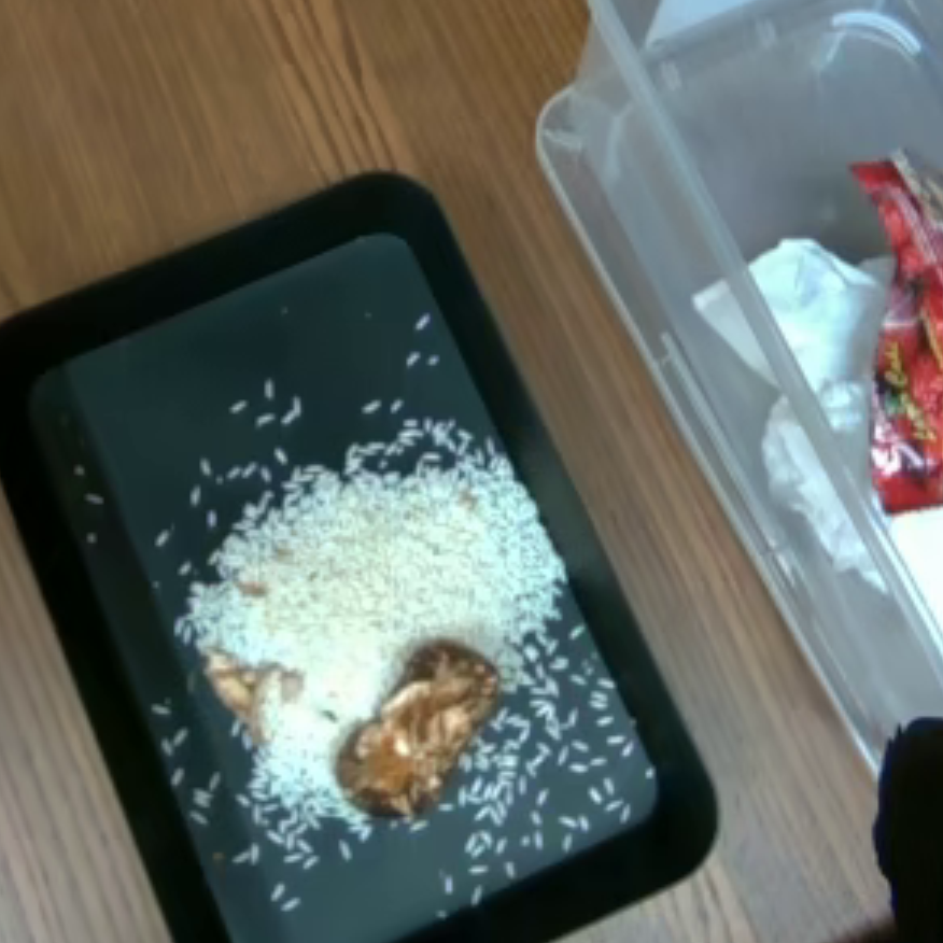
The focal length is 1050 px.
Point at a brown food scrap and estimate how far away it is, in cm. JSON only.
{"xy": [405, 747], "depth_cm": 38.0}
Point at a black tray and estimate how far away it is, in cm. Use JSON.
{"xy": [305, 301], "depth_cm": 42.3}
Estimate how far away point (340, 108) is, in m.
0.44
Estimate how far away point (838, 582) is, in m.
0.39
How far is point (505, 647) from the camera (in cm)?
39.7
